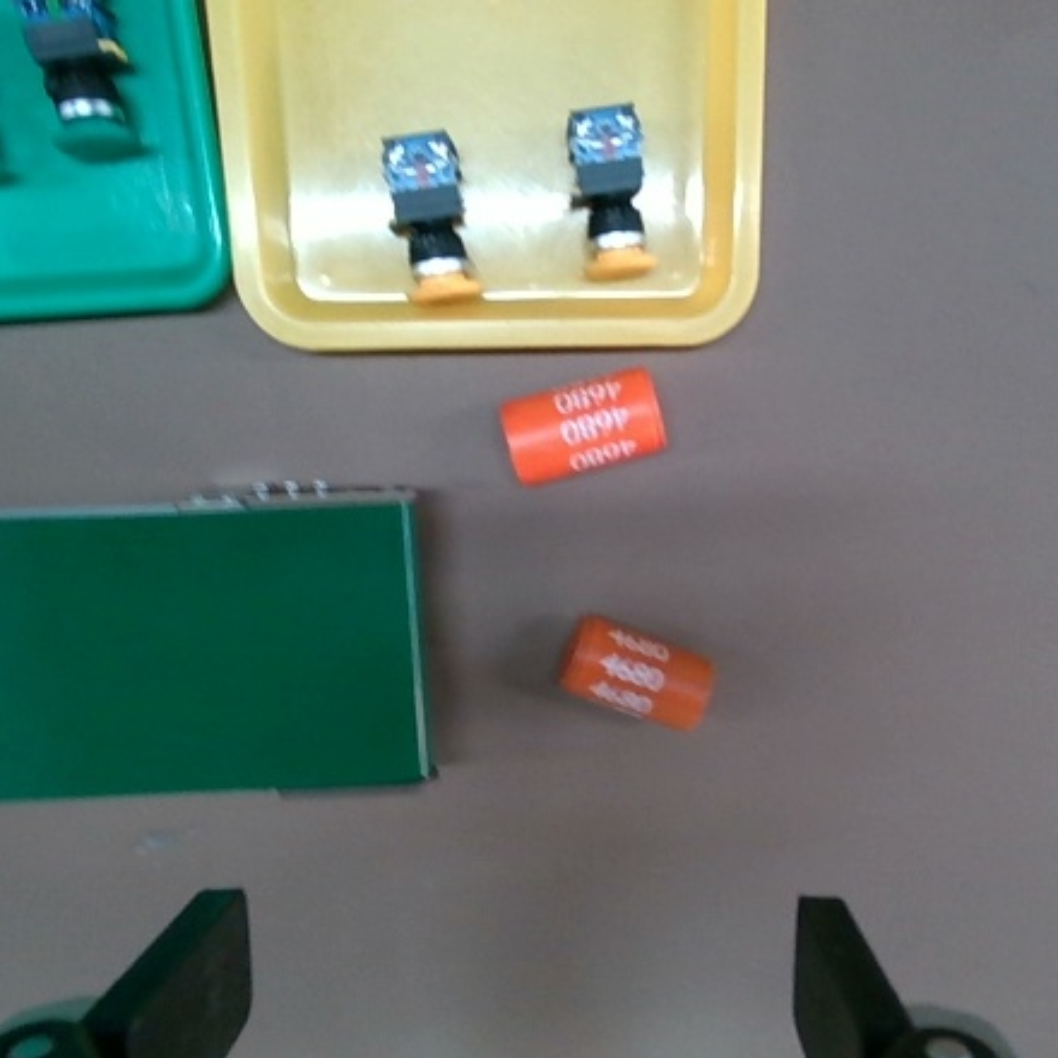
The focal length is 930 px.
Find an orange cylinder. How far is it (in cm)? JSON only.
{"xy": [621, 667], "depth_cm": 51.8}
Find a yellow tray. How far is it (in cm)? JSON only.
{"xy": [323, 78], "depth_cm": 47.0}
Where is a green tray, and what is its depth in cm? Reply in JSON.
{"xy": [75, 239], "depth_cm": 47.9}
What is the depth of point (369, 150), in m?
0.480
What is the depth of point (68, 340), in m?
0.493
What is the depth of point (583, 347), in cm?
51.3
